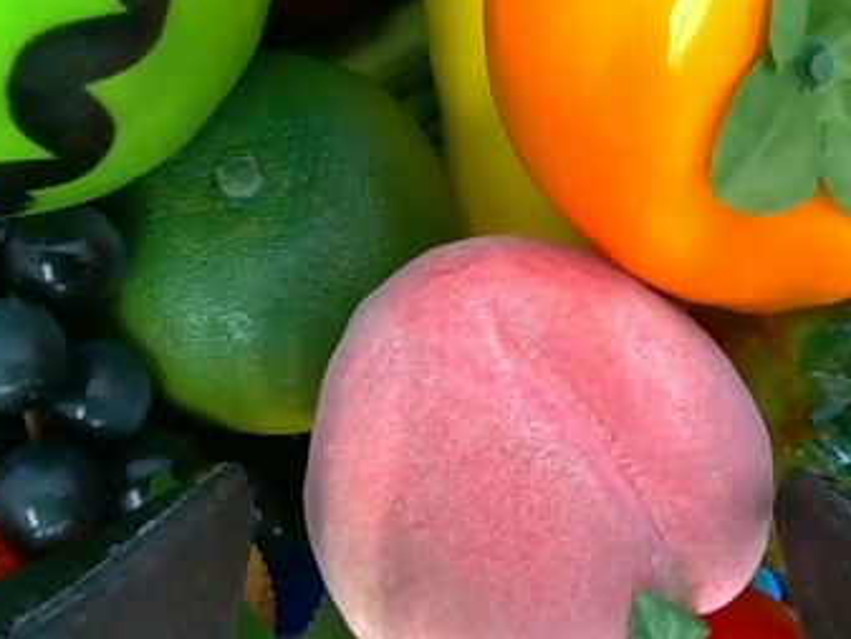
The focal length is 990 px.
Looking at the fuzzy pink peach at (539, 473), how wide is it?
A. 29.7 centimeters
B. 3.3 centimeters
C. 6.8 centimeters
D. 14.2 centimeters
C. 6.8 centimeters
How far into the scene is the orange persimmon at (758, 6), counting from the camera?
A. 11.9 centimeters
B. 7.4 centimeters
A. 11.9 centimeters
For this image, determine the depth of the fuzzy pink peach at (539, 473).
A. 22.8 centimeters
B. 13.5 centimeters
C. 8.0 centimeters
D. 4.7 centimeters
B. 13.5 centimeters
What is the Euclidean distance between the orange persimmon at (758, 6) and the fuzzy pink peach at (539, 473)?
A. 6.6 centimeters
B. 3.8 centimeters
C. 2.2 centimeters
A. 6.6 centimeters
